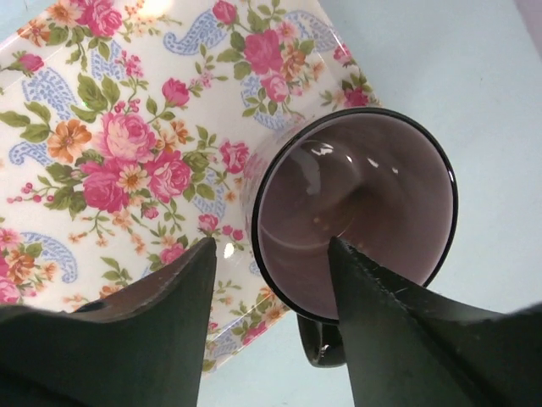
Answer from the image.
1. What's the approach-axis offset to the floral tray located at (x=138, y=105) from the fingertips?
8.3 cm.
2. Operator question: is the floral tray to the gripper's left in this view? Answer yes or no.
Yes.
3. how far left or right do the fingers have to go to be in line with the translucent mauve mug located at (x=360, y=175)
5.5 cm right.
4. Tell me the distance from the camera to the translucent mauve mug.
20.8 cm.
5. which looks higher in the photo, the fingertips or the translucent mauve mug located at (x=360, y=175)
The translucent mauve mug located at (x=360, y=175).
